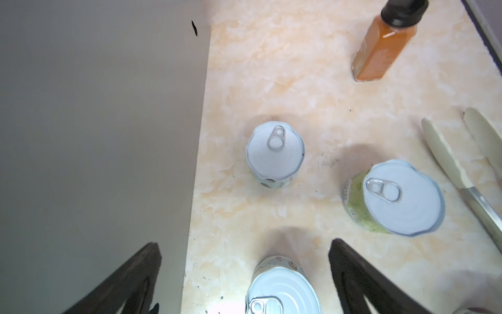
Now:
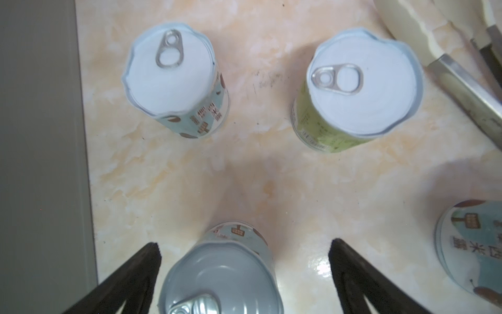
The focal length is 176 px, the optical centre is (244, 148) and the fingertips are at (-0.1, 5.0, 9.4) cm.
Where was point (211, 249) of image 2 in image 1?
[283, 272]
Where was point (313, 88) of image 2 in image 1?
[366, 190]
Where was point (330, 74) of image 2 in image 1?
[379, 185]
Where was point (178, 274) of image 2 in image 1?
[258, 282]
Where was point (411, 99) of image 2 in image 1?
[434, 219]
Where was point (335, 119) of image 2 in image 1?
[377, 215]
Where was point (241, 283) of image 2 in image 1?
[297, 297]
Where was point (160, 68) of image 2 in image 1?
[269, 148]
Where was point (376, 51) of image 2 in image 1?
[415, 179]
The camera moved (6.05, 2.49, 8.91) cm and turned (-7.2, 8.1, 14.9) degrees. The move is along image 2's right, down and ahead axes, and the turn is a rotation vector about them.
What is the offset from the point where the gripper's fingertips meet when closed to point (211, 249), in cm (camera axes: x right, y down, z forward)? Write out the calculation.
Same point in image 1: (283, 272)
Lens distortion: small
Corrected for the turn = (283, 272) rotated by (7.2, -8.1, -14.9) degrees = (281, 229)
Parallax in x = 281 - 211 = 70 px
Pixels from centre = 281 - 244 = 37 px
Depth = (focal length * move right - pixels from centre * move ahead) / parallax = (176 * 6.05 - 37 * 8.91) / 70 = (1064.8 - 329.67) / 70 = 735.13 / 70 = 10.5 cm
Right of the camera ≈ -1.9 cm
Down from the camera ≈ 5.7 cm
Offset = (right, down, depth) - fingertips = (-1.9, 5.7, 10.5) - (-0.1, 5.0, 9.4) = (-1.8, 0.7, 1.1) cm
Between the fingers? maybe
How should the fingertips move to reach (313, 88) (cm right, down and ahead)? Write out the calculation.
Same point in image 1: (366, 190)
Lens distortion: small, but non-square pixels can throw off triangulation
Depth ≈ 12.4 cm
Right of the camera ≈ 4.9 cm
Down from the camera ≈ -4.0 cm
Offset = (right, down, depth) - fingertips = (4.9, -4.0, 12.4) - (-0.1, 5.0, 9.4) = (5.0, -9.0, 3.0) cm
Between the fingers? no
